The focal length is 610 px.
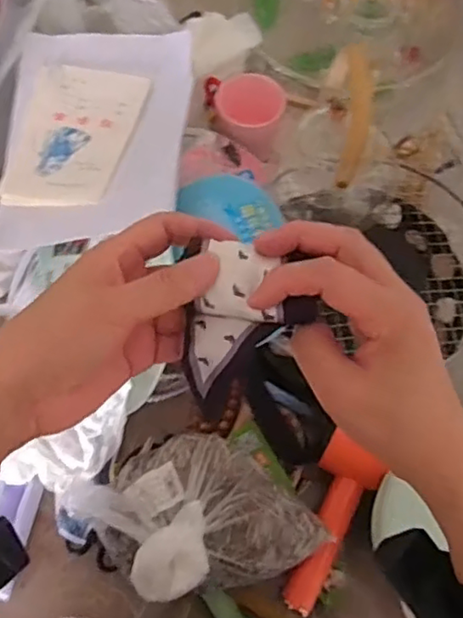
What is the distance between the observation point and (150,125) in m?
0.692

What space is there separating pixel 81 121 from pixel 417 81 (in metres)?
0.468

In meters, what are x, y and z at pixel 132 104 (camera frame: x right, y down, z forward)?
(-0.116, -0.240, 0.714)

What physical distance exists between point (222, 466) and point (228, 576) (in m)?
0.100

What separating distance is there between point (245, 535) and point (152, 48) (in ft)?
1.858

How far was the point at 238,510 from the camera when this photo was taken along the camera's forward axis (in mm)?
570

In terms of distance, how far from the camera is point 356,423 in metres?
0.296

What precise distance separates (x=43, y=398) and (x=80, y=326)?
39 mm

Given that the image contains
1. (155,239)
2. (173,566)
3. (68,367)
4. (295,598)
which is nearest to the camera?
(68,367)

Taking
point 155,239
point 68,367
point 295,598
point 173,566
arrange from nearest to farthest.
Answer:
point 68,367
point 155,239
point 173,566
point 295,598

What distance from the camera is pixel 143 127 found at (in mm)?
693

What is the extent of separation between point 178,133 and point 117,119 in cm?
8.2

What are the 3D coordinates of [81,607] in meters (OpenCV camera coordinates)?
(-0.147, 0.292, 0.611)

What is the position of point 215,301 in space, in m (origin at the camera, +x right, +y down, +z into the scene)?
(-0.008, -0.004, 0.312)

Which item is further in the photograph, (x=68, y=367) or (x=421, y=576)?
(x=421, y=576)

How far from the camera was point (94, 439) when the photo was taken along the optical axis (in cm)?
61.4

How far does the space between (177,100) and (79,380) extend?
48.9cm

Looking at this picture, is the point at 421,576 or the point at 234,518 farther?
the point at 234,518

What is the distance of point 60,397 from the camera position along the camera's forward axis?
0.295 meters

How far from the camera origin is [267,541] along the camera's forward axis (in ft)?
1.857

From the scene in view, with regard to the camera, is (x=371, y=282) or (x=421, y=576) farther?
(x=421, y=576)

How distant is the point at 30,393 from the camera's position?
286 millimetres

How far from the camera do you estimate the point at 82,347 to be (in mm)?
288
